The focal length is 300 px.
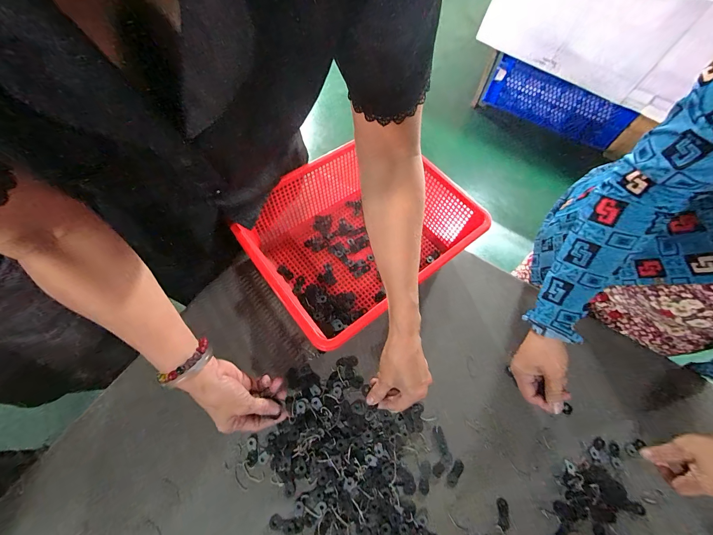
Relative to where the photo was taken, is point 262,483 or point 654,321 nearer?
point 262,483

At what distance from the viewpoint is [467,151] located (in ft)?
6.348

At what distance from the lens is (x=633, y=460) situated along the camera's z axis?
0.490 m

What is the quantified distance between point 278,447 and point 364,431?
13.4 centimetres

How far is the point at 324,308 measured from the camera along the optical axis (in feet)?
1.837

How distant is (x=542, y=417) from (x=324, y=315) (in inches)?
16.26

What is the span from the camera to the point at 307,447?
0.460 m

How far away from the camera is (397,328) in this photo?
0.356 meters

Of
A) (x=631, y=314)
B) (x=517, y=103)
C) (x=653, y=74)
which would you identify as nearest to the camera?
(x=631, y=314)

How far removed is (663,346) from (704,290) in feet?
0.751

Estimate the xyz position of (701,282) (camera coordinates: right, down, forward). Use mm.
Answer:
(443, 19, 384)

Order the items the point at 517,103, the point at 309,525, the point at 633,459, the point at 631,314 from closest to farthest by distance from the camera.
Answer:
the point at 309,525, the point at 633,459, the point at 631,314, the point at 517,103

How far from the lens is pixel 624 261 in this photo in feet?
1.233

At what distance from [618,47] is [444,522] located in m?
1.882

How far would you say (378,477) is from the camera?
45.3 centimetres

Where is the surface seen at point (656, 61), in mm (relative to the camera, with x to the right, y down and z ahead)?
(1239, -851, 1236)

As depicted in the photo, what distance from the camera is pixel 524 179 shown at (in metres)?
1.845

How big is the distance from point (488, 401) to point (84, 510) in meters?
0.615

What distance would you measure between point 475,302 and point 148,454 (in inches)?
24.32

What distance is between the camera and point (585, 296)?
391mm

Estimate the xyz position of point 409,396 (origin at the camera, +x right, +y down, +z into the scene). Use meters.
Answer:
(0.067, 0.162, 0.377)

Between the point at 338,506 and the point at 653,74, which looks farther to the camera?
the point at 653,74

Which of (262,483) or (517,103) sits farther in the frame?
(517,103)
